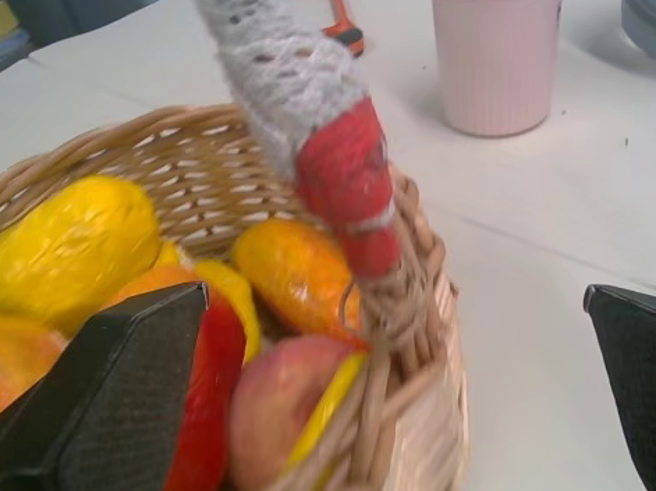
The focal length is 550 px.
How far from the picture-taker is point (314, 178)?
0.086 m

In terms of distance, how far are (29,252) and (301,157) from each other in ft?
0.537

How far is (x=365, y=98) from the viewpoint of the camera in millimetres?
87

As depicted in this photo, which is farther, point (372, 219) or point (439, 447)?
point (439, 447)

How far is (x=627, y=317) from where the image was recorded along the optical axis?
8.6 centimetres

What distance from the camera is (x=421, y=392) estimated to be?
116mm

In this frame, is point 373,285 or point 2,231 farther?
point 2,231

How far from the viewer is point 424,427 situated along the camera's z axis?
4.91 inches

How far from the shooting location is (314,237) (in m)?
0.241

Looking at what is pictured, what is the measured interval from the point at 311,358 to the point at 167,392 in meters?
0.104

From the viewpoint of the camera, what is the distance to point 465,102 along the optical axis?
1.150ft

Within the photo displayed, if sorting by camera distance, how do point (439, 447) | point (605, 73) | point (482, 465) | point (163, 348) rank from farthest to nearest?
point (605, 73) → point (482, 465) → point (439, 447) → point (163, 348)

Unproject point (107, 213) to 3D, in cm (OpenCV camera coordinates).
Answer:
(-8.5, -1.2, 21.6)

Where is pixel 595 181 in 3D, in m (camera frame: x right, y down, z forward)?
(0.152, -0.037, 0.306)

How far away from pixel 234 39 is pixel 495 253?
0.734ft

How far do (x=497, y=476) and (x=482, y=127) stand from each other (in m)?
0.234

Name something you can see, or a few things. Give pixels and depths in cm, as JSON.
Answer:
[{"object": "ribbed pink cup", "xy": [497, 41], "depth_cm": 31.1}]

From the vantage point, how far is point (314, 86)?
0.083m
